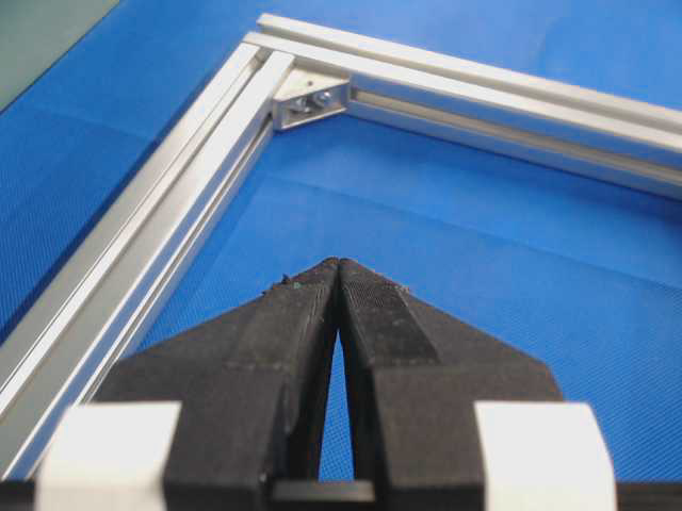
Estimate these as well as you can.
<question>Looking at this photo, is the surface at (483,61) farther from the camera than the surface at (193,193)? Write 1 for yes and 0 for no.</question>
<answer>1</answer>
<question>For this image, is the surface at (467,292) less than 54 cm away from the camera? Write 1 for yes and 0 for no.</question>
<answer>1</answer>
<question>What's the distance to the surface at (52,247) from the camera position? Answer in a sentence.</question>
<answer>The camera's distance to the surface at (52,247) comes out to 28.3 cm.</answer>
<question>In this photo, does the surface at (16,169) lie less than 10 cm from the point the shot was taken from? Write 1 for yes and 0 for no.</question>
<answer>0</answer>
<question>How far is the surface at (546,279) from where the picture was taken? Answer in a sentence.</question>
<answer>The surface at (546,279) sits 28.5 cm from the camera.</answer>
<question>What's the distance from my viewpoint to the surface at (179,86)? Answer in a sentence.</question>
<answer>The surface at (179,86) lies at roughly 35.9 cm from the camera.</answer>
